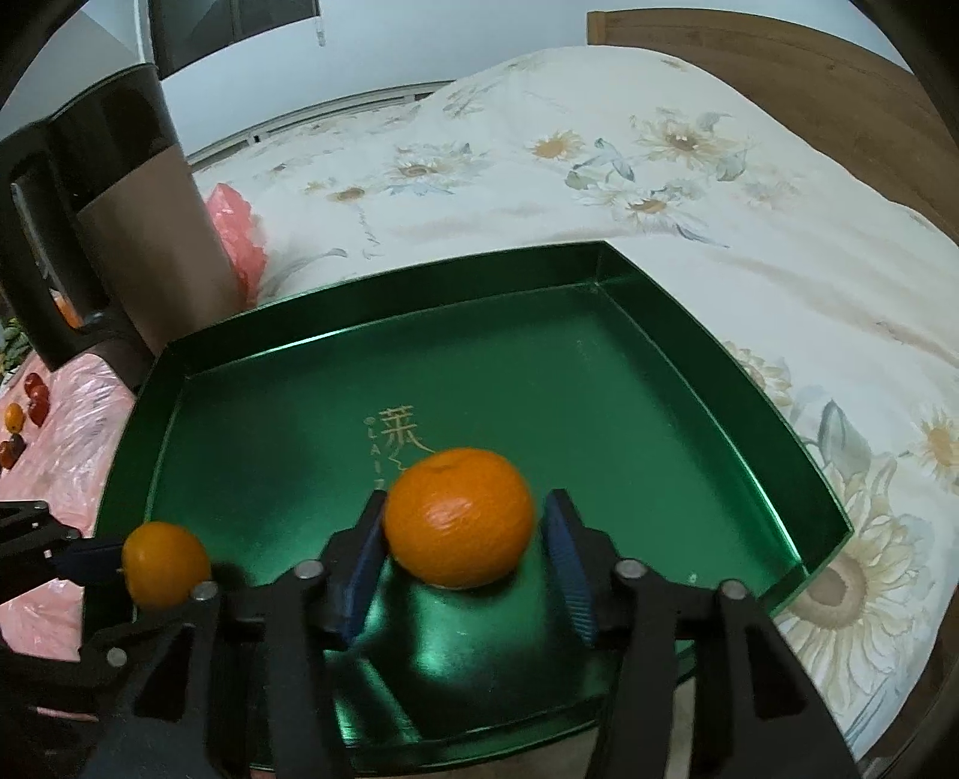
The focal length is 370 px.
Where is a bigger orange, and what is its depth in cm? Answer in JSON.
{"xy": [457, 518], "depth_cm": 9.2}
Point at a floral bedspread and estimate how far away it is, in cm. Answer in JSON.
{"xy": [750, 260], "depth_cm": 23.2}
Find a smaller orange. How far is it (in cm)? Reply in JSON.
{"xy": [178, 564], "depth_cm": 8.6}
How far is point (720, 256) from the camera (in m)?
0.239
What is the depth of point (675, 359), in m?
0.174
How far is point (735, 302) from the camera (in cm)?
20.1
